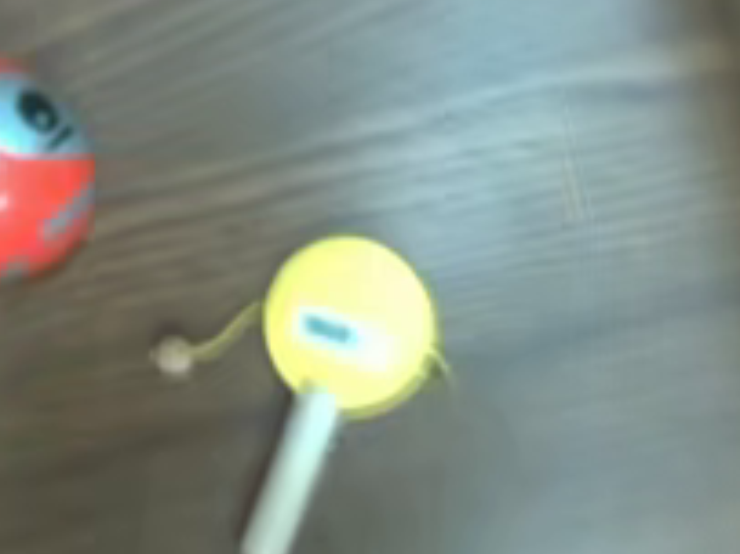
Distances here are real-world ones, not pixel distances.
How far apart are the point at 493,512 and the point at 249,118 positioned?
142 mm

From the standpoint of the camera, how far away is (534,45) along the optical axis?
0.361 m

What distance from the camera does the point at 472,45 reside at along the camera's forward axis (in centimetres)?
36.0

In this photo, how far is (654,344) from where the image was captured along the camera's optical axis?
0.366 metres

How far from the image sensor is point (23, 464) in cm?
36.0

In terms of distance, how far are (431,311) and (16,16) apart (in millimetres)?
151

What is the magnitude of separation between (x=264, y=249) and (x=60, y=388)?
7.6 centimetres

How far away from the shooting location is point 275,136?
1.178 ft

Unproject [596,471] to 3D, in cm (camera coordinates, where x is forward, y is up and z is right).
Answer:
(36.7, -6.1, 7.0)

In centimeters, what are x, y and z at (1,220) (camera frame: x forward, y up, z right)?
(30.9, 1.4, -9.6)

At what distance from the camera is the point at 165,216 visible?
35.9 cm

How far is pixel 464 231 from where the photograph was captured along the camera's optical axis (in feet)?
1.189

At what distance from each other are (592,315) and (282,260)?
0.096 meters

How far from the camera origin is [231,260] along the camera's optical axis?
1.182ft

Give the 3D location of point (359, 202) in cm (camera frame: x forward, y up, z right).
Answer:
(36.1, 2.2, -0.4)

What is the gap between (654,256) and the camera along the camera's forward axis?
14.36 inches

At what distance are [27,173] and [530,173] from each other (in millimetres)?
147

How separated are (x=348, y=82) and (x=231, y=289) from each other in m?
0.071
